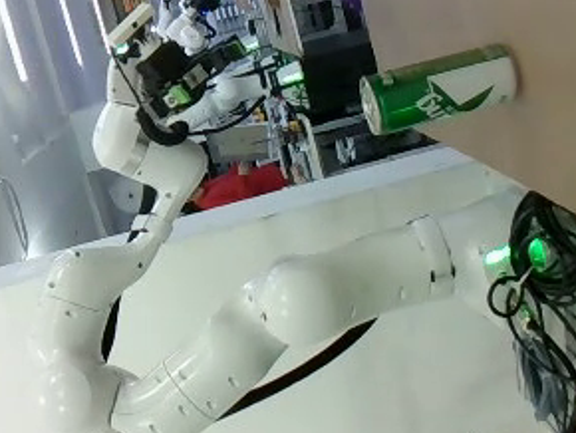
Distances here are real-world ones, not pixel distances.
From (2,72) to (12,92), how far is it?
6.40 inches

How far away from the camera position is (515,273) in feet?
2.887

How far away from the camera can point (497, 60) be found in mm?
592

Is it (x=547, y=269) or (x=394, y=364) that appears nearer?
(x=547, y=269)

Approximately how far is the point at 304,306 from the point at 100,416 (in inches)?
12.89

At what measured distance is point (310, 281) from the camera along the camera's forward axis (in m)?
0.869

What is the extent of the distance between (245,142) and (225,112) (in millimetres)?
782

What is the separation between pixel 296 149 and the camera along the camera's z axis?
10.011 feet

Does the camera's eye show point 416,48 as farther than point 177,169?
No

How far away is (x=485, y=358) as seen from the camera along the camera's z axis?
1975mm

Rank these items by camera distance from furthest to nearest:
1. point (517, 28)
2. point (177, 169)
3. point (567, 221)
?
1. point (177, 169)
2. point (567, 221)
3. point (517, 28)

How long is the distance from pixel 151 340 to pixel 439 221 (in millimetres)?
1084

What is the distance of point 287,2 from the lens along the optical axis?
276.8 cm

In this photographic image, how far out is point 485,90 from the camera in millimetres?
594

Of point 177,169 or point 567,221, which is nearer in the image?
point 567,221

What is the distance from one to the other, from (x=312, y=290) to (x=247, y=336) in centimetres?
10.2

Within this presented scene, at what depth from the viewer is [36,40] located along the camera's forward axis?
188.10 inches

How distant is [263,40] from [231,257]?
1.887 m

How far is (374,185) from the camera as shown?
1797 mm

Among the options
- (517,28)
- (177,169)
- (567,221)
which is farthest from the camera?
(177,169)

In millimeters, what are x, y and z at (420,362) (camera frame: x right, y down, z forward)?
(373, 406, 1956)

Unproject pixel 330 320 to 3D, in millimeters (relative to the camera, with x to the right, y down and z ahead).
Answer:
(53, 127, 867)

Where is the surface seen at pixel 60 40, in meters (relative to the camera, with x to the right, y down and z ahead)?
(-1.755, -1.385, 5.275)
